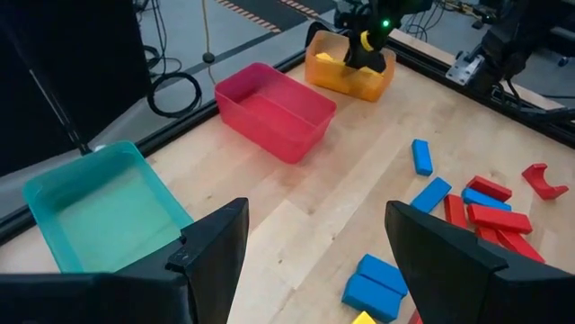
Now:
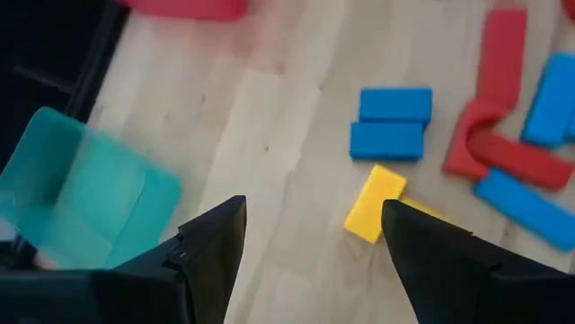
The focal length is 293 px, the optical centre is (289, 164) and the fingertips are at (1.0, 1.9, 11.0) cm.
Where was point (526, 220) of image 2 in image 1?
out of view
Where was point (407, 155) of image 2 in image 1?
[385, 313]
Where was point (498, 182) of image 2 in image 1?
out of view
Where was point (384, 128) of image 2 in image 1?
[375, 287]
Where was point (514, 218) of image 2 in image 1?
out of view
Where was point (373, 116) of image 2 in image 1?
[368, 275]
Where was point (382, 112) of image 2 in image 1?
[376, 275]
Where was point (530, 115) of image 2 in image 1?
out of view
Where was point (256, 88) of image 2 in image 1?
[288, 215]
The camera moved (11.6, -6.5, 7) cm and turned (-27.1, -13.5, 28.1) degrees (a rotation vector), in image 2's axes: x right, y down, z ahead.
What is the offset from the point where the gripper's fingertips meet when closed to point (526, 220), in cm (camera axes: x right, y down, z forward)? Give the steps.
Match in image 1: out of view, so can't triangulate
Estimated depth ≈ 22.2 cm
Right of the camera ≈ 18.2 cm
Down from the camera ≈ 4.3 cm
From the fingertips = (right, down, depth) − fingertips = (18.2, 4.3, 22.2) − (1.0, 1.9, 11.0) = (17.2, 2.4, 11.2) cm
Between the fingers? no
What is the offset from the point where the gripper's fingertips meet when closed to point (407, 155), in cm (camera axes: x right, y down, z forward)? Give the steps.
Match in image 1: (385, 313)
Lens distortion: small
With the camera's turn undone = (385, 313) rotated by (27.1, 13.5, -28.1) degrees = (487, 95)
Parallax in x = 487 − 407 = 80 px
Pixels from centre = 487 − 289 = 198 px
Depth = (focal length × move right − pixels from centre × move ahead) ÷ parallax = (293 × 11.6 − 198 × 7) ÷ 80 = (3398.8 − 1386) ÷ 80 = 2012.8 ÷ 80 = 25.2 cm
Right of the camera = (x − centre x) × depth ÷ focal length = (407 − 289) × 25.2 ÷ 293 = 10.1 cm
Down from the camera = (y − centre y) × depth ÷ focal length = (155 − 164) × 25.2 ÷ 293 = -0.8 cm
From the fingertips = (right, down, depth) − fingertips = (10.1, -0.8, 25.2) − (1.0, 1.9, 11.0) = (9.1, -2.7, 14.2) cm
Between the fingers? no
